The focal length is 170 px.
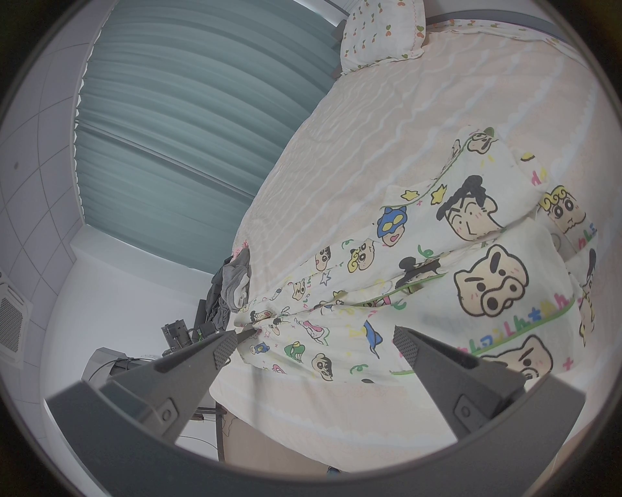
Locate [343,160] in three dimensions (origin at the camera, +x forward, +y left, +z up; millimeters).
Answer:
(364, -76, 208)

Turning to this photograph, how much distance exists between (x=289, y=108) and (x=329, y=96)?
1.722 ft

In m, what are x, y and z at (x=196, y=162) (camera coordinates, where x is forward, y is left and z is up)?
(1.271, 1.065, 0.805)

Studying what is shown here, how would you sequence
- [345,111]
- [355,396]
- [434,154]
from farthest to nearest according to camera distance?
[345,111] > [434,154] > [355,396]

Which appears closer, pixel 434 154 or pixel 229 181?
pixel 434 154

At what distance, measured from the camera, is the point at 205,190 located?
1.480 m

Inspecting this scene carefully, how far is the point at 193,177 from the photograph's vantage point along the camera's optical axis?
4.450 ft

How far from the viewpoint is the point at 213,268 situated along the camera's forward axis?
236.3 cm

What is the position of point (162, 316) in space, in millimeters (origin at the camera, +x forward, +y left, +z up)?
(1721, 2026, -930)

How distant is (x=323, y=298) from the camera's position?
23.7 centimetres

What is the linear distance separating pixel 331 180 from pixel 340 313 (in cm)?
30.6

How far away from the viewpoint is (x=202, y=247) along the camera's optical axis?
6.633 ft

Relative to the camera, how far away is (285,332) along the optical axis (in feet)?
0.830

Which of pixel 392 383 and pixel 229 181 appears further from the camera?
pixel 229 181

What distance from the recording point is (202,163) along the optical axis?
4.249 ft

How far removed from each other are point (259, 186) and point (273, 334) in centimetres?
158.2

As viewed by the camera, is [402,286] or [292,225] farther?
[292,225]

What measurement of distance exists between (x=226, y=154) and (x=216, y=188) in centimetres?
36.7

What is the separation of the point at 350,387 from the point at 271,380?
21.3 centimetres

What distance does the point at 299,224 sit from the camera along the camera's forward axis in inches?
17.00

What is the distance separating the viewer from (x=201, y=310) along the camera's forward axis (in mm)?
2069

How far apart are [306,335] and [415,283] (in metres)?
0.155

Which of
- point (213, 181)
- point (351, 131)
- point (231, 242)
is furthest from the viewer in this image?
point (231, 242)
